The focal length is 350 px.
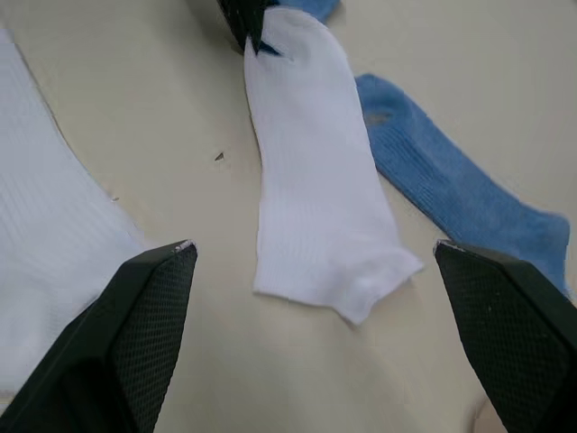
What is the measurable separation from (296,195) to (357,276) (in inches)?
2.13

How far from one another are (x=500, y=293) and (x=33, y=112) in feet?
0.660

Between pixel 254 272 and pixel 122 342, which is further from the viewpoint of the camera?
pixel 254 272

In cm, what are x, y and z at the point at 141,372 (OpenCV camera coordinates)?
(-2.7, 2.9, 6.5)

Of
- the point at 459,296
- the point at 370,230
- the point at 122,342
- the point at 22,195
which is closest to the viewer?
the point at 122,342

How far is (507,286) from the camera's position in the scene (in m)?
0.069

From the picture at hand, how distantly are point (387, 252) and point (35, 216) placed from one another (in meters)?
0.165

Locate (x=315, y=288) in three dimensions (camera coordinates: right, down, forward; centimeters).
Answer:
(1.3, 3.6, 17.2)

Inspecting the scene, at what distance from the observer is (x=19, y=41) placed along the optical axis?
6.80 inches

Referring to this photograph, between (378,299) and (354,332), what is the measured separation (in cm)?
2.0

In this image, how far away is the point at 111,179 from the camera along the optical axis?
16.1 cm

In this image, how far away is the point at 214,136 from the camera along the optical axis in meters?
0.187

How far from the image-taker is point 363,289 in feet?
0.578

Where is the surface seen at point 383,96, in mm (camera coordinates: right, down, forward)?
(65, -81, 243)

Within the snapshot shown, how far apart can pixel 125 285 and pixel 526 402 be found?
78mm

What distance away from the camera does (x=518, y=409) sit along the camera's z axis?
0.066 meters

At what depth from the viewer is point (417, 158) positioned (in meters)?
0.235

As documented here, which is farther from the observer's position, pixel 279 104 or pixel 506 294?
pixel 279 104

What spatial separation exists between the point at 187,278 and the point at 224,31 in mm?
181

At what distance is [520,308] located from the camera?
6.5 centimetres

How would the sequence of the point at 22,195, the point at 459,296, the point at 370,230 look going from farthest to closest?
the point at 370,230, the point at 22,195, the point at 459,296

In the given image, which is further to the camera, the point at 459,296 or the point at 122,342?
the point at 459,296

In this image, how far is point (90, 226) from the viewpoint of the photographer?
0.153 metres
